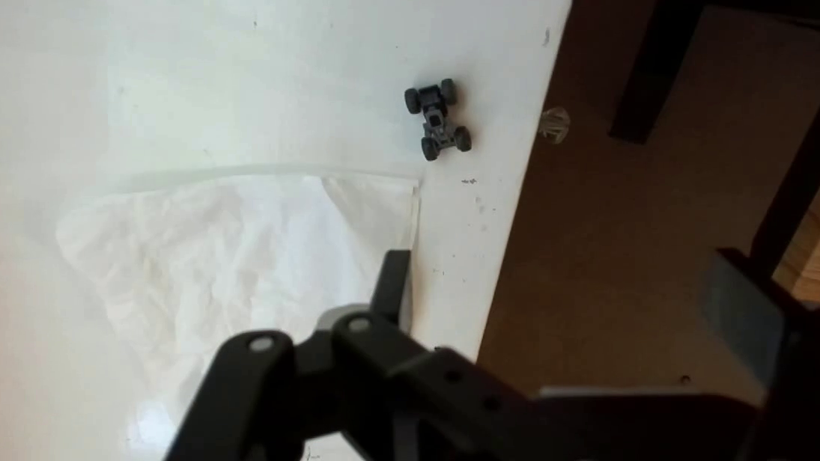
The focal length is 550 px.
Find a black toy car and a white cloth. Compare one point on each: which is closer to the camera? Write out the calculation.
Black toy car: at (430, 99), depth ≈ 27.1 cm
White cloth: at (220, 257), depth ≈ 31.7 cm
Compare the depths: 27.1 < 31.7
Closer: black toy car
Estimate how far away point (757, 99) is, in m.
1.016
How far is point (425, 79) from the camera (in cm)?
27.6
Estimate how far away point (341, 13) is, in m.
0.266
